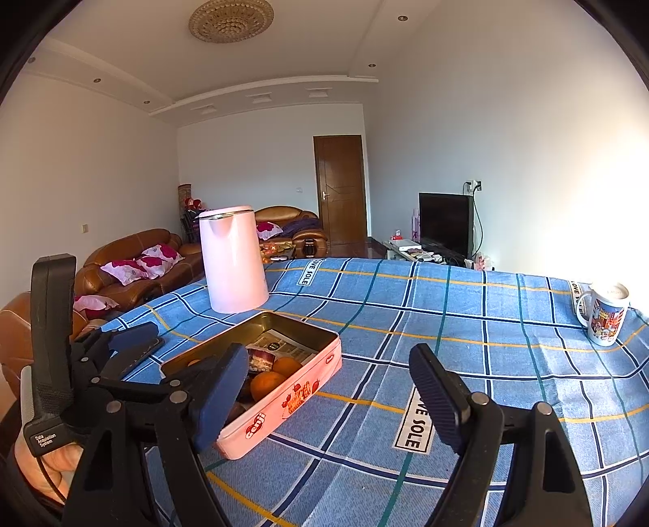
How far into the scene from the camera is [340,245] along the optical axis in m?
4.50

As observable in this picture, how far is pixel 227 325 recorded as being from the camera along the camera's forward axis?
435mm

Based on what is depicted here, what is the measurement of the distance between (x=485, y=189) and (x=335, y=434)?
176.8cm

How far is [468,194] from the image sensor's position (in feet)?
4.99

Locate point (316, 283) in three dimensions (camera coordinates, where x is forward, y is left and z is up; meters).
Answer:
(0.551, 0.023, -0.009)

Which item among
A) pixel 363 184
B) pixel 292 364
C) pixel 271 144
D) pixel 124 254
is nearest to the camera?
pixel 292 364

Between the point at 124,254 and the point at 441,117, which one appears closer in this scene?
the point at 441,117

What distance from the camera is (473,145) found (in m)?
1.38

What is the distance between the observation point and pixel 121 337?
15.6cm

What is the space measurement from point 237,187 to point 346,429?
447.0cm

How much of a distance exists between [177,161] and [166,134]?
611mm

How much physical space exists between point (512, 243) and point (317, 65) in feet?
10.59

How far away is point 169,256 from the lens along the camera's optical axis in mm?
2557

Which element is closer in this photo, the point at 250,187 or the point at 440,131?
the point at 440,131

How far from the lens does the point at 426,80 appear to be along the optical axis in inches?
65.99

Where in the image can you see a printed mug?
(606,314)

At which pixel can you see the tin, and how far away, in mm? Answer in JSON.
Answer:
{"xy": [300, 399], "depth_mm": 251}

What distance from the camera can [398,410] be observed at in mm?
233

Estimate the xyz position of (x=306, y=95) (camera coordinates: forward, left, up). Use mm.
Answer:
(3337, 347, 3079)
